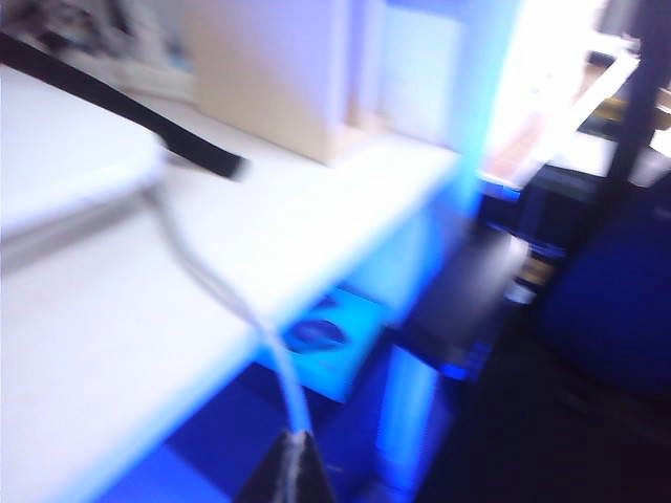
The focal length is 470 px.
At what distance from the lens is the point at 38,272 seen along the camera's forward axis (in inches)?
12.22

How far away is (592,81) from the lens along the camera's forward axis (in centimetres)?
93.4

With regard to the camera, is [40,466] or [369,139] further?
[369,139]

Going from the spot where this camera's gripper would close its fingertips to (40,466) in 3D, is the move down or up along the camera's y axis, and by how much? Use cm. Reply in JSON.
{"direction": "down", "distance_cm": 6.0}

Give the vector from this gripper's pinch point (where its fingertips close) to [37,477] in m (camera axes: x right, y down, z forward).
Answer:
(-0.129, 0.063, 0.119)

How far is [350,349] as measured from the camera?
0.63m

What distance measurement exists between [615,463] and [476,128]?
1.331ft

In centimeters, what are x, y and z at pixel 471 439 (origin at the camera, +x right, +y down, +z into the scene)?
(14.4, 21.2, 54.3)

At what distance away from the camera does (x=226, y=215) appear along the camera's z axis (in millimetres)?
386

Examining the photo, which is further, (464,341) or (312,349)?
(312,349)

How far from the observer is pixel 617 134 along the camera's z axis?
0.59 metres

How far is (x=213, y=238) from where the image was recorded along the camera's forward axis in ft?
1.18

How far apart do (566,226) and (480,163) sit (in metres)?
0.69

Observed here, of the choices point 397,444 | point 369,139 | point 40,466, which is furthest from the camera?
point 397,444

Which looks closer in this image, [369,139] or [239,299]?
[239,299]

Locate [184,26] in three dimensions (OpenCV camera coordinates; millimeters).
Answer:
(-167, -235, 498)

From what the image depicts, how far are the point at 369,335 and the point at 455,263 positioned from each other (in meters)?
0.19

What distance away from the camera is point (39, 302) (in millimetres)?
291

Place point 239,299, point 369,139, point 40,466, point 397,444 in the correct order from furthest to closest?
point 397,444
point 369,139
point 239,299
point 40,466

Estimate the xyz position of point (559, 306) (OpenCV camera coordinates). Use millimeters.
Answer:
(280, 70, 623)

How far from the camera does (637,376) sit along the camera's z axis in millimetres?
602

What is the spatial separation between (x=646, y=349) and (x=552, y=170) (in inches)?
22.93

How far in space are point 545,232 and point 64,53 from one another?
40.39 inches

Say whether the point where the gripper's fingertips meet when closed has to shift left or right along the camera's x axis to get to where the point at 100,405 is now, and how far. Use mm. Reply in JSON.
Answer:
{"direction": "left", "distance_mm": 116}

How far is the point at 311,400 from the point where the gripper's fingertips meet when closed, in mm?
564

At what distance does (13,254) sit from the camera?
307 millimetres

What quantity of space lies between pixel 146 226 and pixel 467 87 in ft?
1.11
